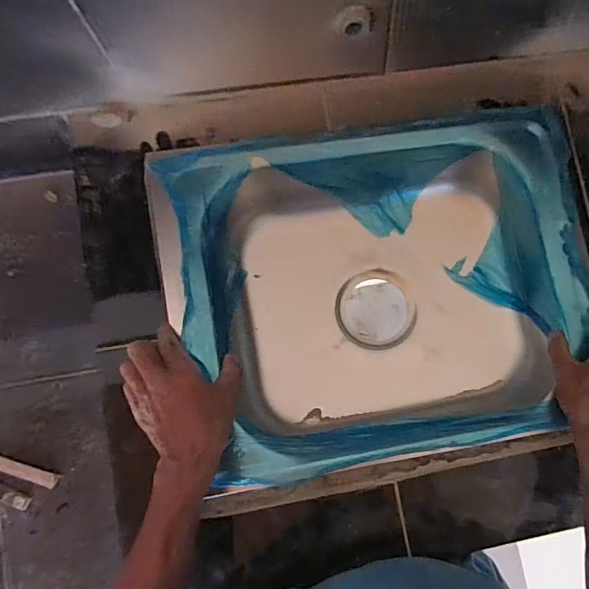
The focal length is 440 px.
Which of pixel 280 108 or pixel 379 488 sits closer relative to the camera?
pixel 379 488

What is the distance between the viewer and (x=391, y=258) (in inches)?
25.86

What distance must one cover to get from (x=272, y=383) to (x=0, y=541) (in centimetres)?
40.5

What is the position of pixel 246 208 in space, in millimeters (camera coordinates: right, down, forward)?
(-52, -101, 604)

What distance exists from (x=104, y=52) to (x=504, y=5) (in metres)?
0.463

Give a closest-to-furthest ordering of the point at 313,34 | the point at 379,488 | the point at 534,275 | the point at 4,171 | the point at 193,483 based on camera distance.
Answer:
the point at 193,483, the point at 379,488, the point at 534,275, the point at 313,34, the point at 4,171

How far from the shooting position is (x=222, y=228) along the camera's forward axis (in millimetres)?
579

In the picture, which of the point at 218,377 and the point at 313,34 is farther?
the point at 313,34

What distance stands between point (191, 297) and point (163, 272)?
0.040 m

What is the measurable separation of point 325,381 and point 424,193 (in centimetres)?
30.2

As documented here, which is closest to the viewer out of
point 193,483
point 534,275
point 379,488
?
point 193,483

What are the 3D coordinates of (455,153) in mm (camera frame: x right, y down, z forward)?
(216, -181, 593)

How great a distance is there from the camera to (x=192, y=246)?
55.5 cm

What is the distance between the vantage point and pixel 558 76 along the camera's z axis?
57.7 cm

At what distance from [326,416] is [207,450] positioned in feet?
0.636

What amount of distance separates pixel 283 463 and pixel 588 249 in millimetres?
450

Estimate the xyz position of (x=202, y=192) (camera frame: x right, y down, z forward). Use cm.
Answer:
(-9.8, -11.0, 56.9)

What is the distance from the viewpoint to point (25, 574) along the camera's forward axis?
1.936ft

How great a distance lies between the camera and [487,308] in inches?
23.17

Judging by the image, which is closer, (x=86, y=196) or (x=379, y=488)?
(x=379, y=488)

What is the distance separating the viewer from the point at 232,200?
0.583 metres

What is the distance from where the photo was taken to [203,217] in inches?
22.21

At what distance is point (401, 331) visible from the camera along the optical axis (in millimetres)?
622
